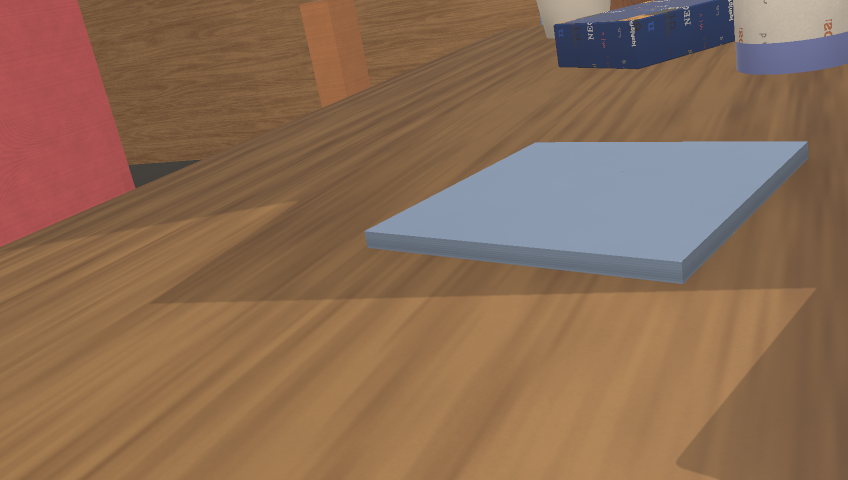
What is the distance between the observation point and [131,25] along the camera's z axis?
16.220ft

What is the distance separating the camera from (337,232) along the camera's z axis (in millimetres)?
268

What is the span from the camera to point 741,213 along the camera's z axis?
0.683 ft

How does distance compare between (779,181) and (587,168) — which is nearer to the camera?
(779,181)

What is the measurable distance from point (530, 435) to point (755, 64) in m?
0.315

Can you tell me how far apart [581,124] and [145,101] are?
5.198 metres

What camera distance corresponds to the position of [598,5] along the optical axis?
0.672 meters

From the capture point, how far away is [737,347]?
15.1cm

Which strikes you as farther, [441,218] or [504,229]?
[441,218]

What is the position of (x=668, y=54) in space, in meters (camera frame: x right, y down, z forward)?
(0.146, -0.111, 0.474)

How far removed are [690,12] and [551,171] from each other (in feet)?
0.858

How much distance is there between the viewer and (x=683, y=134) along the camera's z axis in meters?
0.307

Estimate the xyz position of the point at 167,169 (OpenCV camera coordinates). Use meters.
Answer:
(-1.617, -0.444, 4.989)

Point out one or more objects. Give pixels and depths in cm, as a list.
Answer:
- tile (599, 206): 22.7 cm

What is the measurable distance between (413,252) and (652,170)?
81 millimetres

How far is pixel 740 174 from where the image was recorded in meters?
0.231

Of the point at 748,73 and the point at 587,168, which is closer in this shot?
the point at 587,168

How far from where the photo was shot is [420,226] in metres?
0.239
